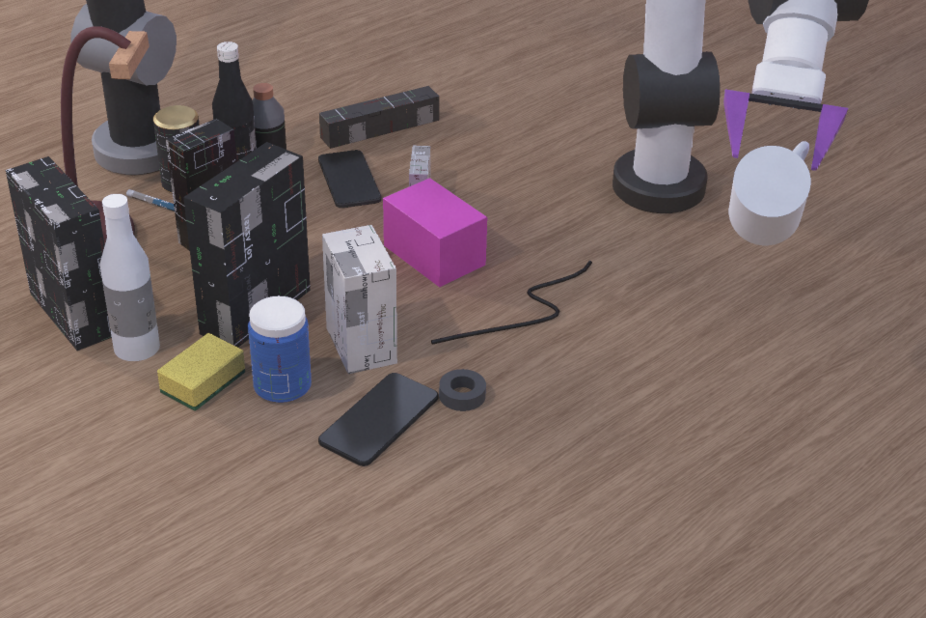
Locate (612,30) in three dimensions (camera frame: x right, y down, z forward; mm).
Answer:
(274, -509, 2673)

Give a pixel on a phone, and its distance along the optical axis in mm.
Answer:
[349, 179], 2248 mm

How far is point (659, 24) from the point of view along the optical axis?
2.076 m

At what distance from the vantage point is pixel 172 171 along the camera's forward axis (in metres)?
2.038

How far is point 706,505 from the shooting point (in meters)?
1.722

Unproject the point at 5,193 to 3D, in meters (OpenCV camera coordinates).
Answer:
(-0.693, -0.174, 2.212)

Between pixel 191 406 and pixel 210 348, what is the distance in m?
0.084

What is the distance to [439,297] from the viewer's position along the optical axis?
2029 millimetres

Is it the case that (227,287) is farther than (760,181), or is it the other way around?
(227,287)

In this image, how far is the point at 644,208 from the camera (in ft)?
7.219

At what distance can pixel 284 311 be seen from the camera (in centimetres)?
180.2

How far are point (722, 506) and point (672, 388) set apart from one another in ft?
0.699

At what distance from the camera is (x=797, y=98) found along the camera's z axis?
170.9 cm

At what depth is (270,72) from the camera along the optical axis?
2.523 meters

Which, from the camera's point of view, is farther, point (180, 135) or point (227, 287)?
point (180, 135)

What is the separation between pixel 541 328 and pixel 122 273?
1.833ft

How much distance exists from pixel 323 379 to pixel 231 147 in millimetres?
385

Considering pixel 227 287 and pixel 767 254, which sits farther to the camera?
pixel 767 254
